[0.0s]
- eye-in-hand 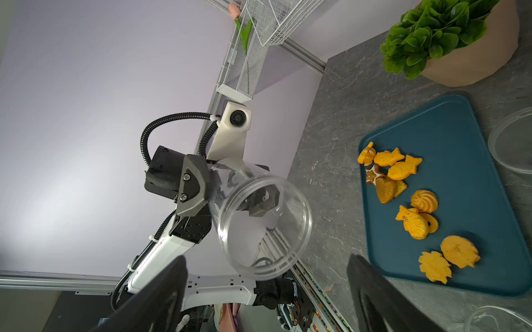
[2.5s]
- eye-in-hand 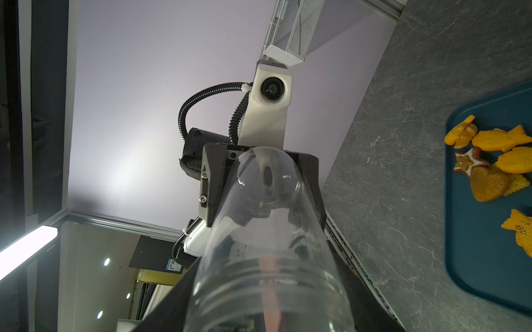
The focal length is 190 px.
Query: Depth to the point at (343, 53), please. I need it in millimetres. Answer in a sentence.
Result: From where the picture was taken, the point at (343, 53) is about 641 mm away.
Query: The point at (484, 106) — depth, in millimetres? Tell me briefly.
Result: The point at (484, 106) is at a depth of 332 mm.
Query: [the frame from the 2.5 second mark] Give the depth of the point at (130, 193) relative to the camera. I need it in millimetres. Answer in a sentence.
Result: The range from the camera to the point at (130, 193) is 708 mm.
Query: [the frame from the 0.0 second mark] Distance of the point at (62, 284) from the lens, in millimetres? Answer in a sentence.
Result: The point at (62, 284) appears at a camera distance of 605 mm.
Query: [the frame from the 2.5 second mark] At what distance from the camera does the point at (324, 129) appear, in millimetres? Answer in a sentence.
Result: The point at (324, 129) lies at roughly 715 mm from the camera.
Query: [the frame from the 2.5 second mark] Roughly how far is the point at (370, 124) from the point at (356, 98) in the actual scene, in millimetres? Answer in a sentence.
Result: The point at (356, 98) lies at a distance from the point at (370, 124) of about 140 mm.
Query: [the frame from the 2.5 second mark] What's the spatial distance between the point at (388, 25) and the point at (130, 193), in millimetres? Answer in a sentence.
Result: Measured in 3D, the distance from the point at (388, 25) to the point at (130, 193) is 1074 mm.
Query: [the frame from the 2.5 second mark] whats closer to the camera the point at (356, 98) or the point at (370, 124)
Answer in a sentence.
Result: Comparing the point at (356, 98) and the point at (370, 124), the smaller distance from the camera belongs to the point at (370, 124).
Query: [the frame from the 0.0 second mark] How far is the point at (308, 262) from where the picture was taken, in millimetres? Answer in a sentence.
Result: The photo places the point at (308, 262) at a depth of 569 mm.
